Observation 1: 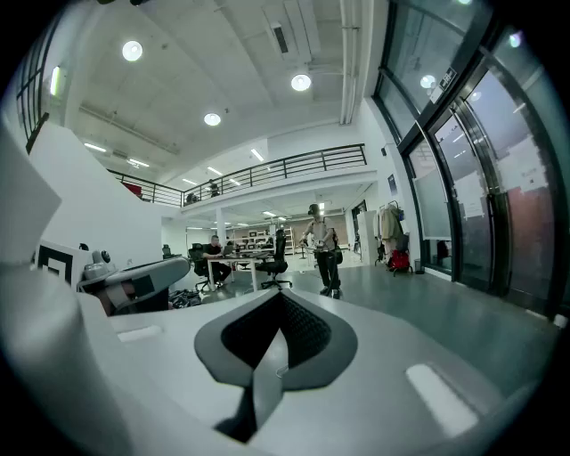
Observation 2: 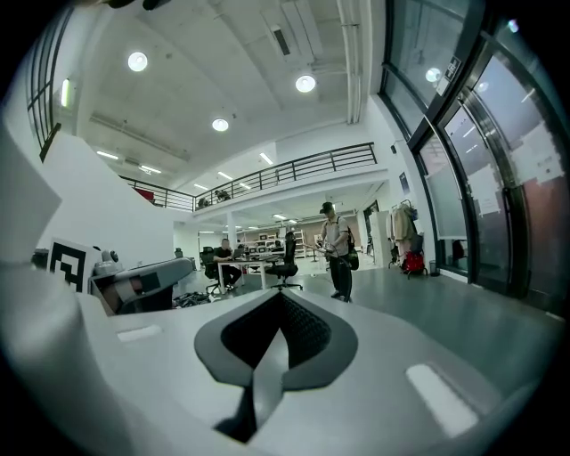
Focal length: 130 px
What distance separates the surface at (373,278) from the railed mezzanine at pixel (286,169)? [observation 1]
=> 3.81 meters
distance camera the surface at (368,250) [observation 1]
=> 3.64 meters
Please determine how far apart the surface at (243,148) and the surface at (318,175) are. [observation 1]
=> 4.17 meters
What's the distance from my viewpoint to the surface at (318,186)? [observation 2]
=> 3.66 meters
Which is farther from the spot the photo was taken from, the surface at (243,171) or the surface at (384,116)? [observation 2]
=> The surface at (243,171)
